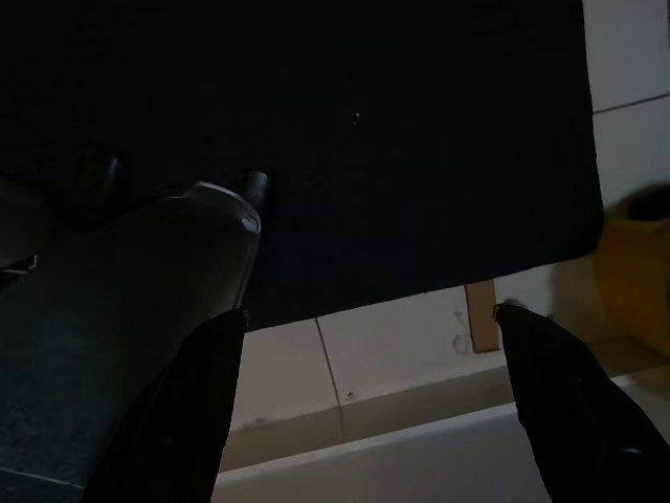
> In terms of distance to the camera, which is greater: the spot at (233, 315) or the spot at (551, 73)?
The spot at (551, 73).
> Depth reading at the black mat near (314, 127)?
23.0 inches.
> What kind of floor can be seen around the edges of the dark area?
The floor is covered with pale tiles that have thin dark lines between them.
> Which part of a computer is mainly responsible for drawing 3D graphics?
The graphics processor (GPU)
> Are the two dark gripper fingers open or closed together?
They are open, with a wide gap between them.
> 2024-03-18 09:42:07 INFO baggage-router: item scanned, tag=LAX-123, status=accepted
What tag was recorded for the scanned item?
LAX-123
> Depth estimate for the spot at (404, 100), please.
22.9 inches.
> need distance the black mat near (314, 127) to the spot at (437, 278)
11.3 inches.
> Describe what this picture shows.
It is a dim view from above of a large black sheet or mat on a pale tiled floor, with a grey object on the left, a yellow object on the right and two dark gripper fingers at the bottom.
